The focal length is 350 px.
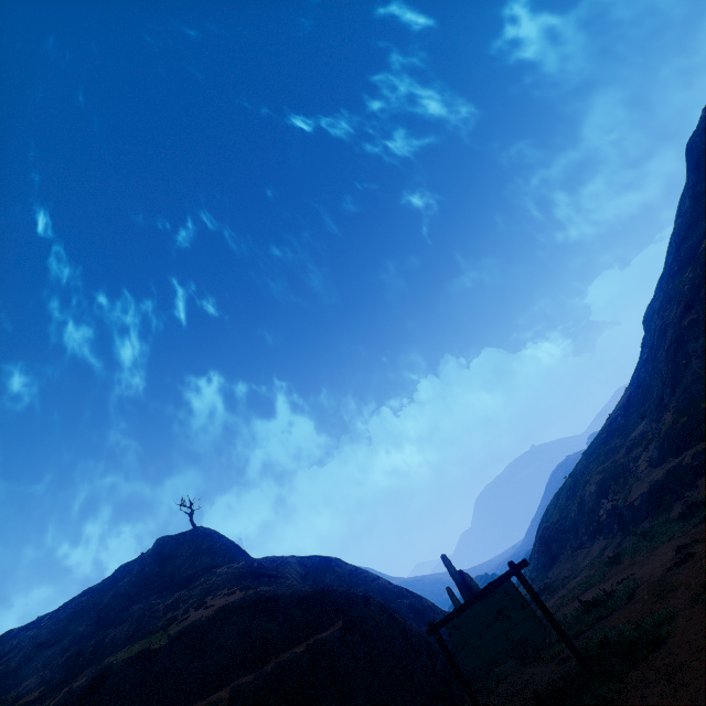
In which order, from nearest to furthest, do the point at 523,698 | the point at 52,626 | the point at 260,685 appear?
1. the point at 523,698
2. the point at 260,685
3. the point at 52,626

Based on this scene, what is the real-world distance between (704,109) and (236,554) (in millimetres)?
64176

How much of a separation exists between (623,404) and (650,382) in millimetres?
6488

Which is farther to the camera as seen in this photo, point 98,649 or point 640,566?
point 98,649

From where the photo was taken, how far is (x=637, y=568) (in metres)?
13.1

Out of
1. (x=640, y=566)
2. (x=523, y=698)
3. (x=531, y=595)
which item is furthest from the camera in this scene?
(x=640, y=566)

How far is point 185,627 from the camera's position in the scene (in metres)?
14.1

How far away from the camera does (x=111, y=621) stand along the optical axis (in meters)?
26.2

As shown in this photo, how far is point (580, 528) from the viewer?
3025 centimetres

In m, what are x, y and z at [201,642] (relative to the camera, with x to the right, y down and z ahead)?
(-5.60, 10.68, 13.02)

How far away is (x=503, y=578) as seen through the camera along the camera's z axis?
8.05m

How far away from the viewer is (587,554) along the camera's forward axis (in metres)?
26.3

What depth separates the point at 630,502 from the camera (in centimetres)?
2223

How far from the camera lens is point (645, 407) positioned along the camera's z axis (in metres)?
33.0

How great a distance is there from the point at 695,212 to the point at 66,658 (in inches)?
2265

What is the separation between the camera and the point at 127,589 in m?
30.0

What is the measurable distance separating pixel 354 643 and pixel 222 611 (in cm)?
598

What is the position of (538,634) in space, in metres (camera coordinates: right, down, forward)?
(3.90, 5.92, 7.41)

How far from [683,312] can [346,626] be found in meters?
28.3

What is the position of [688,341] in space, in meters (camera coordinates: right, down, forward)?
(21.78, -0.75, 22.89)

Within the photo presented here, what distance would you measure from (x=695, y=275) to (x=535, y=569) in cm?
3182

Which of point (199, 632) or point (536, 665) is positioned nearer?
point (536, 665)

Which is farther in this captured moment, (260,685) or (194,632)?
(194,632)
